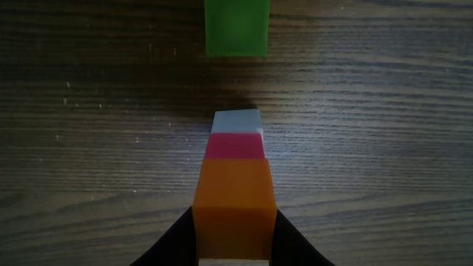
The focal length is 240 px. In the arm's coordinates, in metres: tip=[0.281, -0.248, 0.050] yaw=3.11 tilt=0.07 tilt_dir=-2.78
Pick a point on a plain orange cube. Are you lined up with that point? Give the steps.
Plain orange cube: at (236, 188)
Where the gripper would land: (231, 222)
Error right in the image ≈ 0.001 m
Error up in the image ≈ 0.021 m
Image right, in the arm's axes = (cos(yaw), sin(yaw)) = (cos(3.11), sin(3.11)) = (-1.000, 0.032)
Image up, in the arm's axes = (-sin(yaw), cos(yaw)) = (-0.032, -1.000)
Move = error right * image right + error up * image up = 0.001 * (-1.000, 0.032) + 0.021 * (-0.032, -1.000) = (-0.002, -0.021) m
Target = tip + move = (0.281, -0.248) + (-0.002, -0.021) = (0.279, -0.269) m
Length of the move = sqrt((-0.002)^2 + (-0.021)^2) = 0.021 m
Lined up (within 0.02 m)? 0.021 >= 0.02, so no
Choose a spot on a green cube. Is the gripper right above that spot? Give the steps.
Green cube: at (236, 27)
Where the gripper would land: (231, 222)
Error right in the image ≈ 0.003 m
Error up in the image ≈ 0.071 m
Image right, in the arm's axes = (cos(yaw), sin(yaw)) = (cos(3.11), sin(3.11)) = (-1.000, 0.032)
Image up, in the arm's axes = (-sin(yaw), cos(yaw)) = (-0.032, -1.000)
Move = error right * image right + error up * image up = 0.003 * (-1.000, 0.032) + 0.071 * (-0.032, -1.000) = (-0.005, -0.071) m
Target = tip + move = (0.281, -0.248) + (-0.005, -0.071) = (0.276, -0.319) m
Length of the move = sqrt((-0.005)^2 + (-0.071)^2) = 0.071 m
Lined up (within 0.02 m)? 0.071 >= 0.02, so no
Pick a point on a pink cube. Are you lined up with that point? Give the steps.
Pink cube: at (236, 145)
Where the gripper would land: (231, 222)
Error right in the image ≈ 0.002 m
Error up in the image ≈ 0.024 m
Image right, in the arm's axes = (cos(yaw), sin(yaw)) = (cos(3.11), sin(3.11)) = (-1.000, 0.032)
Image up, in the arm's axes = (-sin(yaw), cos(yaw)) = (-0.032, -1.000)
Move = error right * image right + error up * image up = 0.002 * (-1.000, 0.032) + 0.024 * (-0.032, -1.000) = (-0.003, -0.024) m
Target = tip + move = (0.281, -0.248) + (-0.003, -0.024) = (0.278, -0.272) m
Length of the move = sqrt((-0.003)^2 + (-0.024)^2) = 0.024 m
Lined up (within 0.02 m)? 0.024 >= 0.02, so no
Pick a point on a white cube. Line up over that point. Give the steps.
White cube: at (236, 120)
Where the gripper would land: (231, 222)
Error right in the image ≈ 0.003 m
Error up in the image ≈ 0.025 m
Image right, in the arm's axes = (cos(yaw), sin(yaw)) = (cos(3.11), sin(3.11)) = (-1.000, 0.032)
Image up, in the arm's axes = (-sin(yaw), cos(yaw)) = (-0.032, -1.000)
Move = error right * image right + error up * image up = 0.003 * (-1.000, 0.032) + 0.025 * (-0.032, -1.000) = (-0.004, -0.025) m
Target = tip + move = (0.281, -0.248) + (-0.004, -0.025) = (0.277, -0.273) m
Length of the move = sqrt((-0.004)^2 + (-0.025)^2) = 0.025 m
Already lined up (within 0.02 m)? 0.025 >= 0.02, so no
